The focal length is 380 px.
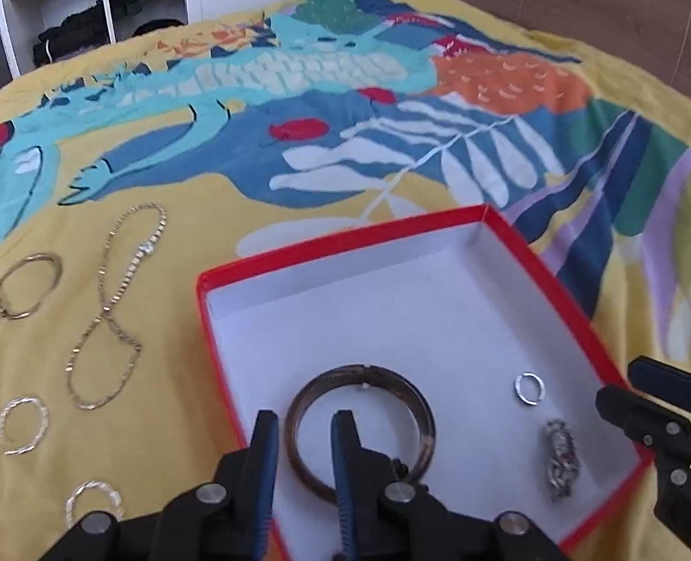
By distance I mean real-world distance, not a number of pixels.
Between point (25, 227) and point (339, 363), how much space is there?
0.319m

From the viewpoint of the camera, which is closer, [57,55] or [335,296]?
[335,296]

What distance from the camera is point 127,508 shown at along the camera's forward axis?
140 mm

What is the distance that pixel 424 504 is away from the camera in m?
0.070

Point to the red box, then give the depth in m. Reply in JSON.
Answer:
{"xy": [545, 271], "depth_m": 0.224}

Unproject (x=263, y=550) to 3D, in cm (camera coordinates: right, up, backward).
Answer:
(-1.6, -5.5, -6.2)

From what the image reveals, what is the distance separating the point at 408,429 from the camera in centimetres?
18.5

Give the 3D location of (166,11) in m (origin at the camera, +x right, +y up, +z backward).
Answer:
(-0.775, 1.299, -1.295)

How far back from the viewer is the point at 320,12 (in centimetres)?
76.9

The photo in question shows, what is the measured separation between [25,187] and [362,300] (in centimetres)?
40.3

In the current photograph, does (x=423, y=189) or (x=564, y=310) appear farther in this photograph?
(x=423, y=189)

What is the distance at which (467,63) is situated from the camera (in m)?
0.521

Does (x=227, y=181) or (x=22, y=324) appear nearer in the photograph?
(x=22, y=324)

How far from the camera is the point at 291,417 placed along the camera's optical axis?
0.177 metres

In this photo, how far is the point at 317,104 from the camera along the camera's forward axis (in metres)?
0.422

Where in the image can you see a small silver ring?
(529,387)

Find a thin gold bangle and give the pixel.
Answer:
[28, 285]

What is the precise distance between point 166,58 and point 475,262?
71.7 centimetres

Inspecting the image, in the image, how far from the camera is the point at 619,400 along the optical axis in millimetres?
132

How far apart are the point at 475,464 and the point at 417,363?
0.067 m

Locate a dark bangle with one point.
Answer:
(413, 395)

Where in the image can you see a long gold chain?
(113, 302)
